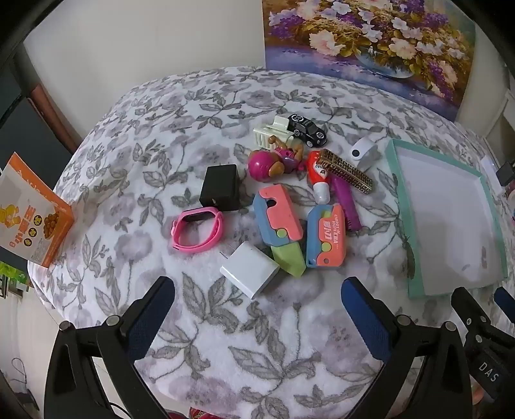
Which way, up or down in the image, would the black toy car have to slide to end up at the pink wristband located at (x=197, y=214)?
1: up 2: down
2

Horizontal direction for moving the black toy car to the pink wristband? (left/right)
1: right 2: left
2

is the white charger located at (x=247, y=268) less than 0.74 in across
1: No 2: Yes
1

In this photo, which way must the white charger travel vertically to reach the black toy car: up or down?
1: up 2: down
1

